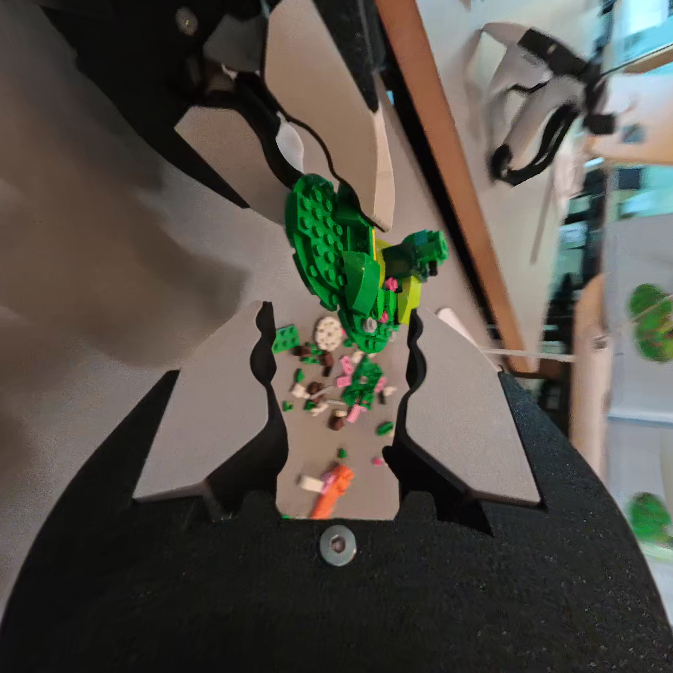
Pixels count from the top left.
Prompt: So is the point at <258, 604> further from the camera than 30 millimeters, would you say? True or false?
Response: True

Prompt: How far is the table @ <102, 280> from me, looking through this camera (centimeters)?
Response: 14.9 centimeters

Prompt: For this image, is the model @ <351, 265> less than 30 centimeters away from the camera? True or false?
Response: True

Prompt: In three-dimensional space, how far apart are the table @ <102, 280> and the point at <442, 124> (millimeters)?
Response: 333 millimeters

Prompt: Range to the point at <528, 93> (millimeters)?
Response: 410 millimeters

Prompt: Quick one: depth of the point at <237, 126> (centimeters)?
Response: 11.7 centimeters

